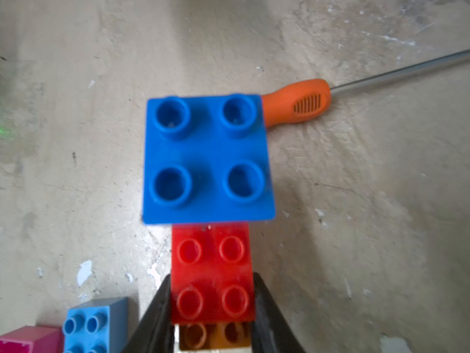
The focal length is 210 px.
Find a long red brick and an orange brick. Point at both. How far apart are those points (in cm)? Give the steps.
Long red brick: at (211, 271), depth ≈ 7.6 cm
Orange brick: at (213, 336), depth ≈ 7.6 cm
Difference across the image ≈ 2.3 cm
Depth difference = 7.6 - 7.6 = 0.0 cm
Distance = √(difference across the image² + depth difference²) = √(2.3² + 0.0²) = 2.3 cm
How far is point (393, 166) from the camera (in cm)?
13.0
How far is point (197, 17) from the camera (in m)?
0.201
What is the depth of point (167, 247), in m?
0.149
